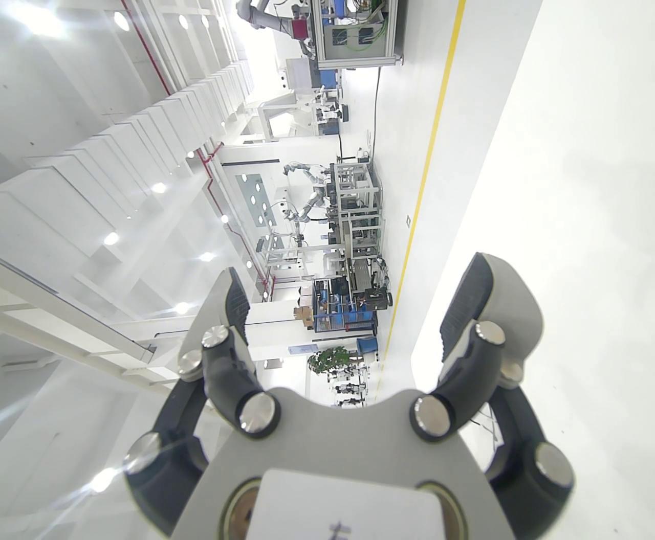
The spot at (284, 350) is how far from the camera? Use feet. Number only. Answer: 19.8
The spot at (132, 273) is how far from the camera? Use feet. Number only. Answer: 12.6
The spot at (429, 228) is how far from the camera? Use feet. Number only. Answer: 7.4
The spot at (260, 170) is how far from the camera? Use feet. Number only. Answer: 19.8
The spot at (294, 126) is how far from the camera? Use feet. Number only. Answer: 19.5
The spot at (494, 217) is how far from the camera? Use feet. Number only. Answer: 1.1
